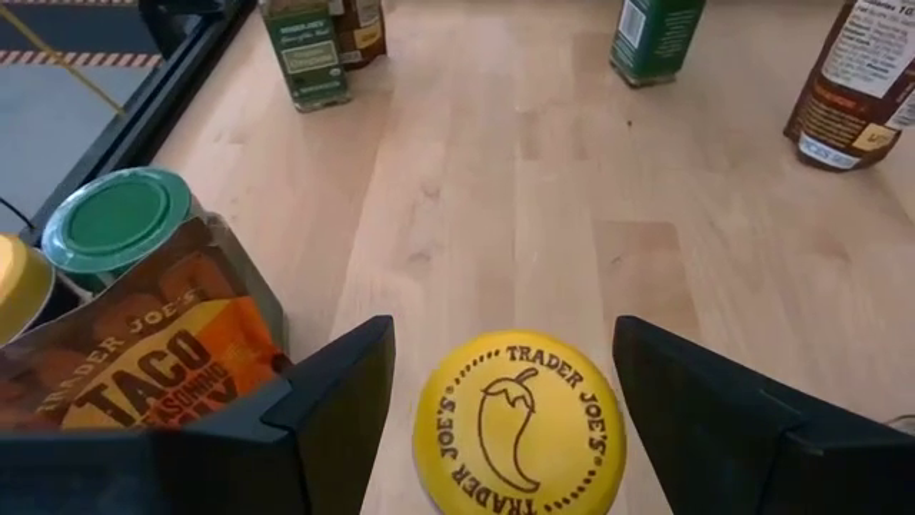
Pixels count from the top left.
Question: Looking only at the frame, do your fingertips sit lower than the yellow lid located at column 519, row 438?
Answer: no

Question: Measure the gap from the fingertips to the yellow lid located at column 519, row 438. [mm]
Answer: 21

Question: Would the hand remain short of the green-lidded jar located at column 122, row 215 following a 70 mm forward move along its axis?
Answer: no

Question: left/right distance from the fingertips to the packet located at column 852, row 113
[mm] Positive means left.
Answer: -222

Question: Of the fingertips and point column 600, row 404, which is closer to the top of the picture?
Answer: the fingertips

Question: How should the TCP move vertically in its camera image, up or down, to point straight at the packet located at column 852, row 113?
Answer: up

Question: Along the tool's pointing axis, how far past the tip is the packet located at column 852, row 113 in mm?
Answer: 191

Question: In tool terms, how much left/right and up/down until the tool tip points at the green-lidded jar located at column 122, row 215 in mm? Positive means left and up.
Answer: 118, 20

